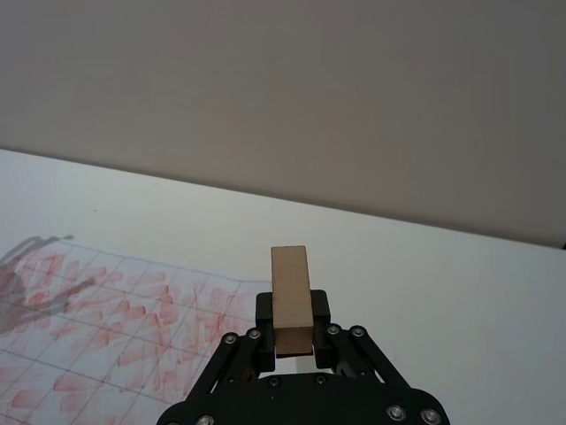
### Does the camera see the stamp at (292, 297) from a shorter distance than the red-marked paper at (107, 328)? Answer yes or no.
yes

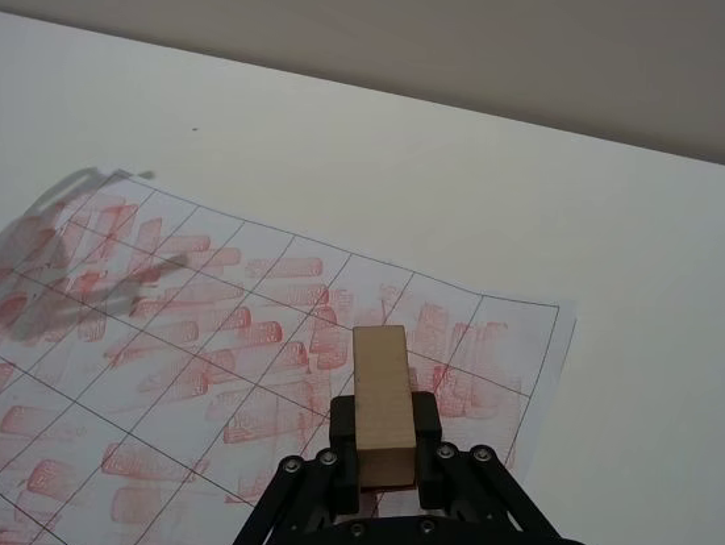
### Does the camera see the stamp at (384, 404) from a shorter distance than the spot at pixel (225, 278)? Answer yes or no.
yes

